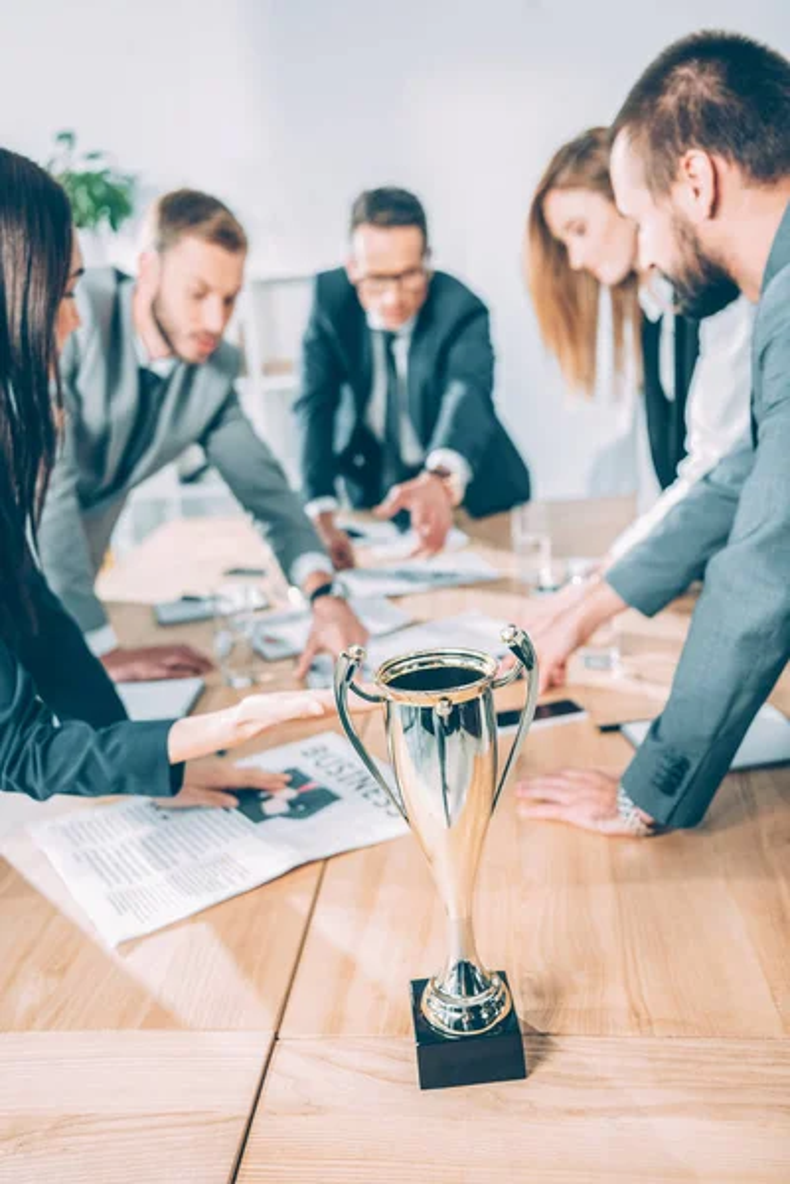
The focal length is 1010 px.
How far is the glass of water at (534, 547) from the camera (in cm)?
195.0
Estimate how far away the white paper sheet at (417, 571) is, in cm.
209.2
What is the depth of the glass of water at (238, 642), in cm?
169.2
